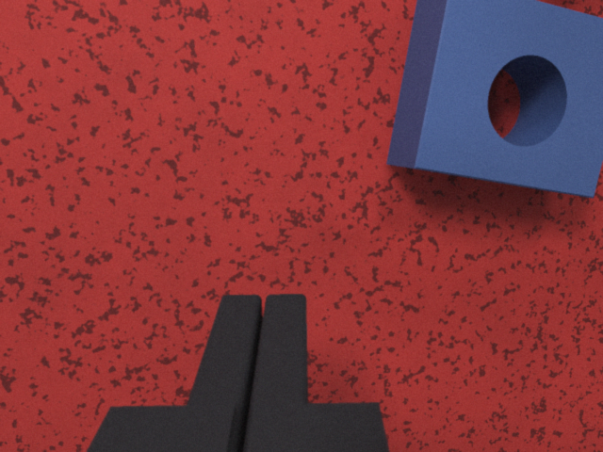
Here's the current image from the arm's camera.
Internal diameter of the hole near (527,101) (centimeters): 2.7
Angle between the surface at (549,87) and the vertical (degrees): 0
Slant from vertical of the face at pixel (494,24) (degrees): 90
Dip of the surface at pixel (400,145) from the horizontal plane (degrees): 90
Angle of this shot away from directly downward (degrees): 16
